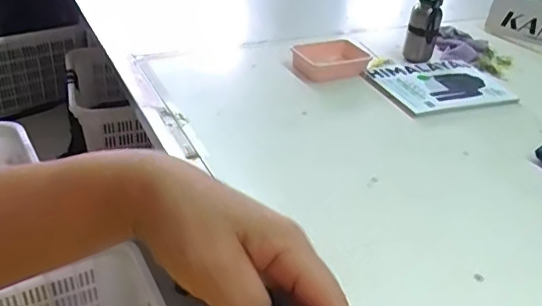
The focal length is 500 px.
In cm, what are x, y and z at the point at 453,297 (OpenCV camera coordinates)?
(24.4, 19.3, 66.7)

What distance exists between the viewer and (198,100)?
1077 mm

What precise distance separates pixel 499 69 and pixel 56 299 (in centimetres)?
128.0

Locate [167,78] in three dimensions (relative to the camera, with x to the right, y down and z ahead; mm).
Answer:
(-236, -170, 1149)

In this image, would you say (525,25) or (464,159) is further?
(525,25)

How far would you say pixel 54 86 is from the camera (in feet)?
7.949

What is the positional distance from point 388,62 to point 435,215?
1.913 feet

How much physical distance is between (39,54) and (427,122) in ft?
6.306

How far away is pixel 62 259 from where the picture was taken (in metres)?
0.262

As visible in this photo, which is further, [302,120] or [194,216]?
[302,120]

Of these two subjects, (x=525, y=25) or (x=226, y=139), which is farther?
(x=525, y=25)

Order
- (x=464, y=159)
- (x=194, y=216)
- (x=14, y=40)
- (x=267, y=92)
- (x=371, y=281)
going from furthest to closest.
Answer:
(x=14, y=40) → (x=267, y=92) → (x=464, y=159) → (x=371, y=281) → (x=194, y=216)

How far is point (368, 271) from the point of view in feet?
2.261

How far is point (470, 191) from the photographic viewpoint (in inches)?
34.04

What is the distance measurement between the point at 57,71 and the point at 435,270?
2.224 m

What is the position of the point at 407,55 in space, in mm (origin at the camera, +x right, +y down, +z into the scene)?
(360, -255, 1306)

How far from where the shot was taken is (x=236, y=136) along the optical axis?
99.2 centimetres

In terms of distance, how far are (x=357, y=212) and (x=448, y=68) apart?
25.80 inches

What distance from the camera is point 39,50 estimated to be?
7.582ft

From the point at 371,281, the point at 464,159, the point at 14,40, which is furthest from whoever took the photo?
the point at 14,40

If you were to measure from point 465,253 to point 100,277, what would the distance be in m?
0.911

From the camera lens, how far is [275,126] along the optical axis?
100.9cm

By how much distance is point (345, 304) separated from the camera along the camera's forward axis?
0.741ft
